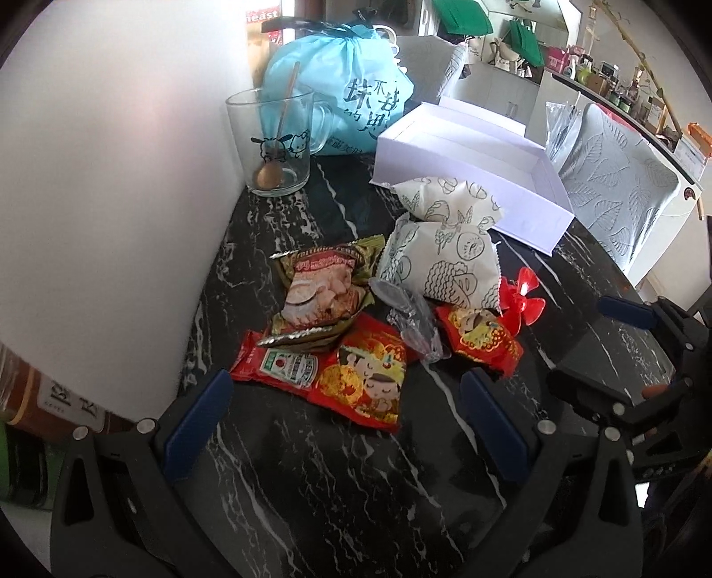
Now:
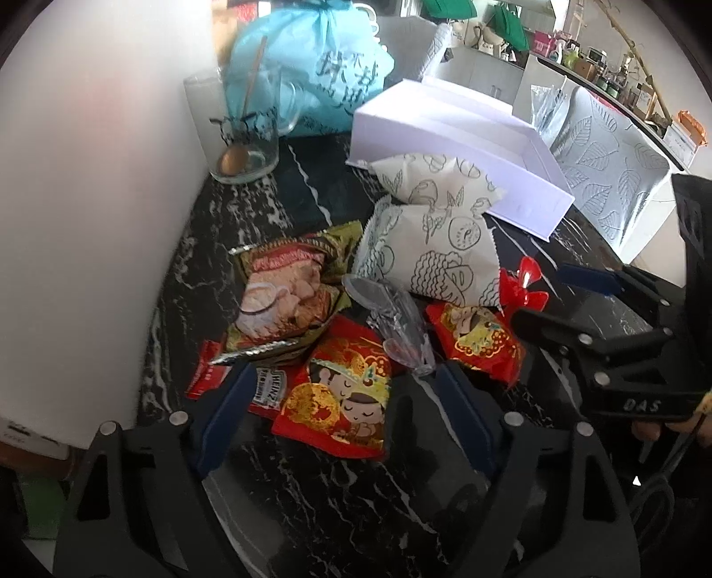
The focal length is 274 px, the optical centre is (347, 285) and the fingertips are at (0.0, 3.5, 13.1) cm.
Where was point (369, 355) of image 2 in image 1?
[388, 343]
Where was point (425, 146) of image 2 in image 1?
[440, 170]
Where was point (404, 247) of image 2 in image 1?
[420, 257]
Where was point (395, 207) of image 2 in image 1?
[413, 223]
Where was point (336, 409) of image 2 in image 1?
[359, 387]
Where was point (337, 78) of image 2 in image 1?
[362, 104]
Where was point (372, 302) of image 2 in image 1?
[393, 300]
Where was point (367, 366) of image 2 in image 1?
[387, 353]
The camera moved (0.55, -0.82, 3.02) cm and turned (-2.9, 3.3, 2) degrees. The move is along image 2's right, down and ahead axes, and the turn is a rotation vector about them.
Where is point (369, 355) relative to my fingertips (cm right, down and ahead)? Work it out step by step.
Same point in image 1: (388, 343)
Lens distortion: small
Without the rotation = (388, 343) rotated by (2.9, -3.3, -2) degrees = (373, 327)
Shift in y = 327 - 355 = -28 px
Pixels from centre = 327 - 285 = 42 px
Depth = (focal length · move down - pixels from centre · move ahead) / shift = (274 · (-0.82) - 42 · 3.02) / (-28) = (-224.68 - 126.84) / (-28) = -351.52 / (-28) = 12.6 cm
Right of the camera = (x - centre x) · depth / focal length = (369 - 347) · 12.6 / 274 = 1.0 cm
Down from the camera = (y - centre y) · depth / focal length = (355 - 285) · 12.6 / 274 = 3.2 cm
Offset = (right, down, depth) - fingertips = (1.0, 3.2, 12.6) - (0.0, 3.5, 13.1) = (1.0, -0.3, -0.5) cm
Would closing now pinch that exact spot? yes
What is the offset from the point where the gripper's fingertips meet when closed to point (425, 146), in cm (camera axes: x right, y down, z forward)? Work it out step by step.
Same point in image 1: (440, 170)
Lens distortion: too large to triangulate
Estimated depth ≈ 21.1 cm
Right of the camera ≈ 6.8 cm
Down from the camera ≈ -12.1 cm
Offset = (right, down, depth) - fingertips = (6.8, -12.1, 21.1) - (0.0, 3.5, 13.1) = (6.8, -15.6, 8.0) cm
Would closing now pinch that exact spot? no
